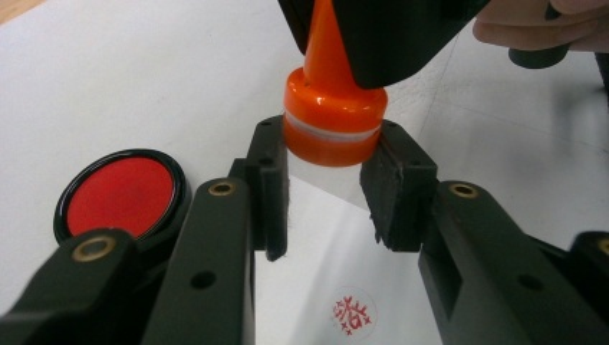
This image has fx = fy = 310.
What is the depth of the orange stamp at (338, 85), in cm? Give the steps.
True size ≈ 2.7 cm
Opposite edges: (291, 74), (387, 98)
Apparent size = √((387 − 291)² + (98 − 74)²) = 99 px
Depth = focal length × true size / apparent size = 310 × 2.7 / 99 = 8.5 cm
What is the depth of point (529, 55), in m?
0.14
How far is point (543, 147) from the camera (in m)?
0.20
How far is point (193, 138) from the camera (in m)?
0.21
